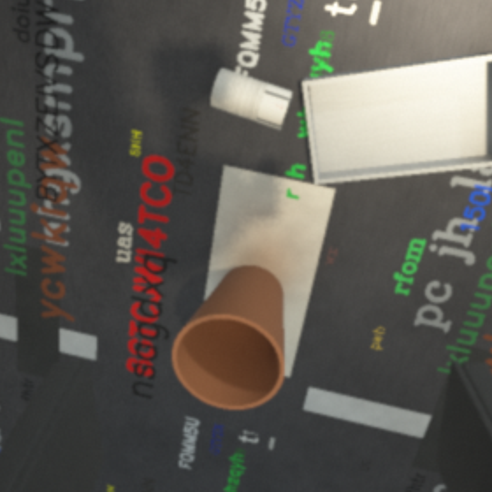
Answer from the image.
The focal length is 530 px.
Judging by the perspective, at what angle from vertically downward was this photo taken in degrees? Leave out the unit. 27
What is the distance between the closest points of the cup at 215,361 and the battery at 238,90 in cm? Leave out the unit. 11.2
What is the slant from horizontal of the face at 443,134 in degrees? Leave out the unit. 0
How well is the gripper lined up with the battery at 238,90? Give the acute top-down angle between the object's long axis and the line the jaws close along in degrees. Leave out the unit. 17
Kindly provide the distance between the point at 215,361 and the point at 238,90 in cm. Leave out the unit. 19.4
